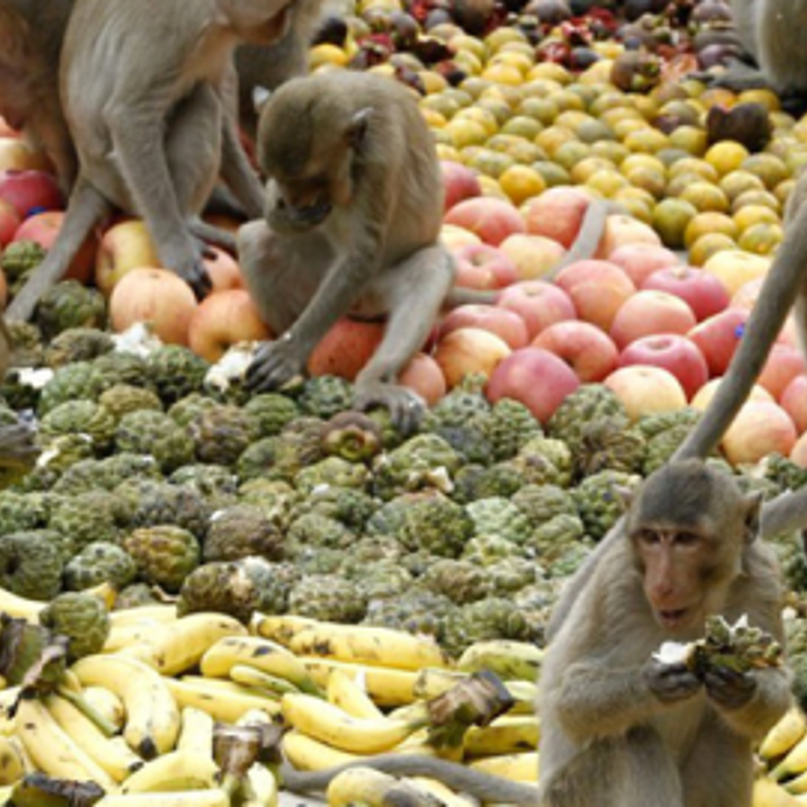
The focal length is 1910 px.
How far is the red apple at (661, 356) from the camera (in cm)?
746.5
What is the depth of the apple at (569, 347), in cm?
753.9
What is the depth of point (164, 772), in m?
4.578
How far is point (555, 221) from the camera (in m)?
8.906
